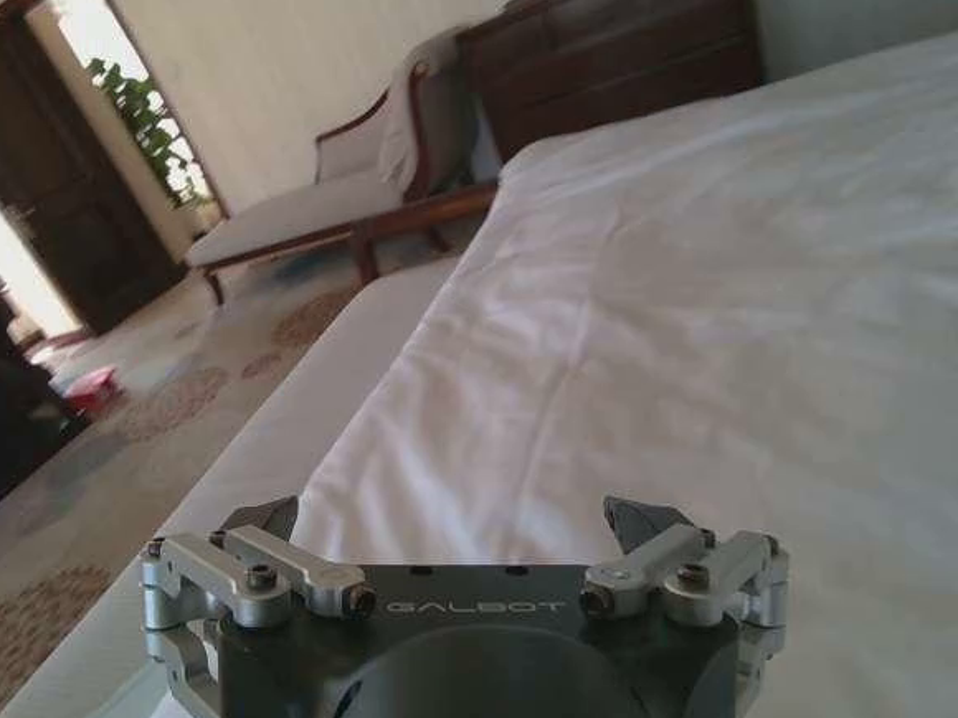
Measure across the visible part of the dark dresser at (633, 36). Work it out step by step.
Actual size ≈ 113.7 cm
Opposite edges: (472, 84), (749, 3)
Apparent size = √((749 - 472)² + (84 - 3)²) = 289 px
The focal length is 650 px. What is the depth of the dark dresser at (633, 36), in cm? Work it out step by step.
Depth = focal length × actual size / apparent size = 650 × 113.7 / 289 = 255.7 cm
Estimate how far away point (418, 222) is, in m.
1.68
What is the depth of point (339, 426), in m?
1.16
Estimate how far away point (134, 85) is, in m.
4.59
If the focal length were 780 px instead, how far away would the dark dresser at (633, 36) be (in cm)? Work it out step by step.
Depth = focal length × actual size / apparent size = 780 × 113.7 / 289 = 306.9 cm
